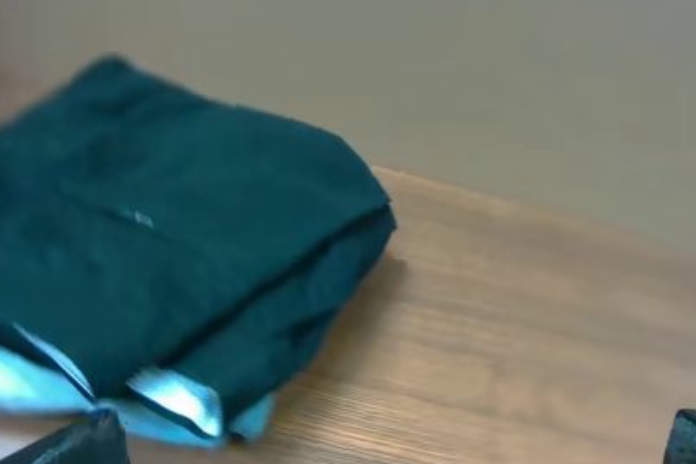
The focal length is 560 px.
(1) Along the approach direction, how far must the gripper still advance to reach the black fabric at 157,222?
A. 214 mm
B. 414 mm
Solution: A. 214 mm
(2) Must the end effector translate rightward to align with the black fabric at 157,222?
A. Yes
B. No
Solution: B. No
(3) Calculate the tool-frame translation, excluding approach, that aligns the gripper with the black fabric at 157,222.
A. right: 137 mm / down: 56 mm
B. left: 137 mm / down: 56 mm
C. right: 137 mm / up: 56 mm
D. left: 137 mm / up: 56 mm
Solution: B. left: 137 mm / down: 56 mm
